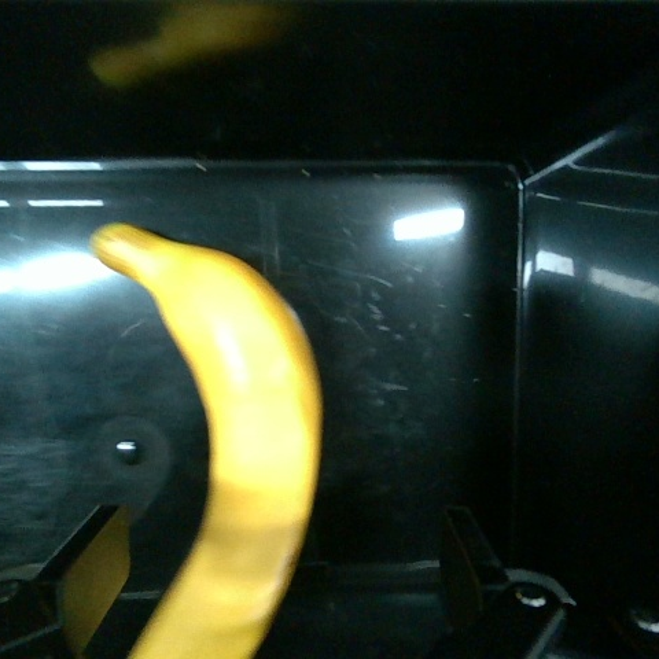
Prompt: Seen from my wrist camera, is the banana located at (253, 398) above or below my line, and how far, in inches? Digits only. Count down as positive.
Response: -1.7

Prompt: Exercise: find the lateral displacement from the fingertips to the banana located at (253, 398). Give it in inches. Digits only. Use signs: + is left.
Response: 0.4

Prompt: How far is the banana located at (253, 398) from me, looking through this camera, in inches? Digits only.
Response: 6.4

